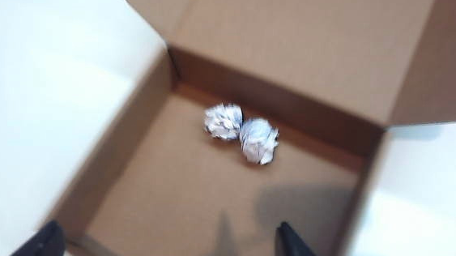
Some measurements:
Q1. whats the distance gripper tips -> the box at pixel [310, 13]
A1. 26.7 cm

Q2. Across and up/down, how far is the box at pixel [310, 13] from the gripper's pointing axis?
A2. 9.4 cm to the right, then 2.7 cm down

